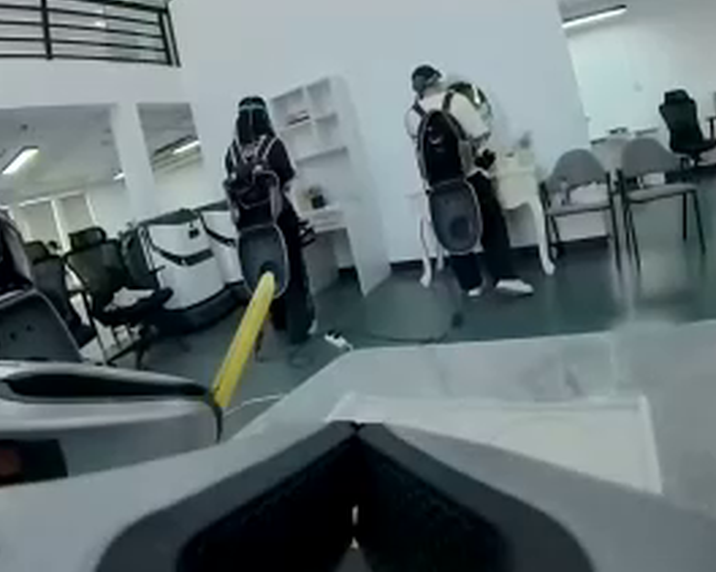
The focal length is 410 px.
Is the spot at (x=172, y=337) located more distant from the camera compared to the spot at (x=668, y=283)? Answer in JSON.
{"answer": true}
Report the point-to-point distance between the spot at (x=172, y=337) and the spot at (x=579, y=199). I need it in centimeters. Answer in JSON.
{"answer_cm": 340}
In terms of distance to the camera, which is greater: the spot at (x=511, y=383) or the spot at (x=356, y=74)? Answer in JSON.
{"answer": "spot at (x=356, y=74)"}
